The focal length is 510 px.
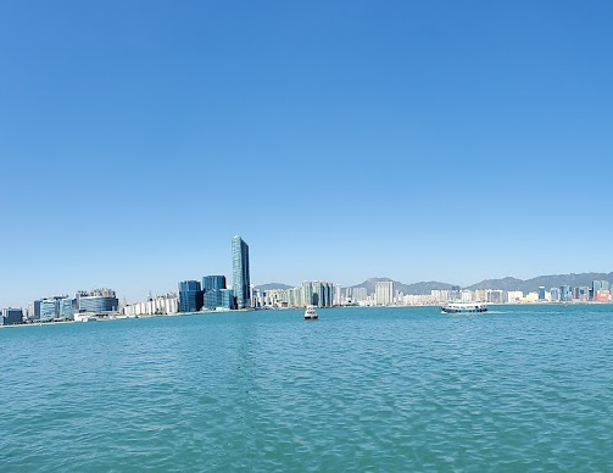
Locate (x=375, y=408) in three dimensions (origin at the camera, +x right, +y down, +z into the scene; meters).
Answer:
(3.12, 7.57, 20.98)

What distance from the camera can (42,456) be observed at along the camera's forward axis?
18769 millimetres

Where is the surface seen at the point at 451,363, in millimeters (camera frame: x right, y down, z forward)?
(10696, 9544, 34687)

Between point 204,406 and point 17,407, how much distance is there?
10.8 m

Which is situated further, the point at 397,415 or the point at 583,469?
the point at 397,415

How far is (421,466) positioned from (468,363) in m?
22.8

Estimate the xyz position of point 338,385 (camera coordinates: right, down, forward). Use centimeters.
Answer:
(205, 867, 2816)

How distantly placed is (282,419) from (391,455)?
7285 millimetres

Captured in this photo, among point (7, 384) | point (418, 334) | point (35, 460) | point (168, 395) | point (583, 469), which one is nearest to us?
point (583, 469)

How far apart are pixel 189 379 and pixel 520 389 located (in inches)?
889

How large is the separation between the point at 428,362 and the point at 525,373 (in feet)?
30.5

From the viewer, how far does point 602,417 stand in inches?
653

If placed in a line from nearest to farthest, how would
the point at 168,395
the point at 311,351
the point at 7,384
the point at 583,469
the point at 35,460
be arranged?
1. the point at 583,469
2. the point at 35,460
3. the point at 168,395
4. the point at 7,384
5. the point at 311,351

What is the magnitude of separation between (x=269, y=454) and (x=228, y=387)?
51.8ft

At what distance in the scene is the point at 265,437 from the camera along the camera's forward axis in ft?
60.3

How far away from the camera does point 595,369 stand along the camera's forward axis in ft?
91.1

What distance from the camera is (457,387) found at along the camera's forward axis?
81.7ft

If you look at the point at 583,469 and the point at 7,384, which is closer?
the point at 583,469

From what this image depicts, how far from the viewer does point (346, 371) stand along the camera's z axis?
34.1 metres

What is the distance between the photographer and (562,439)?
14.5 meters

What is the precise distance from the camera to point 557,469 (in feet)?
39.2

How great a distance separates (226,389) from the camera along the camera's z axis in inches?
1205

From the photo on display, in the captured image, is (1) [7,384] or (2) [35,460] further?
(1) [7,384]
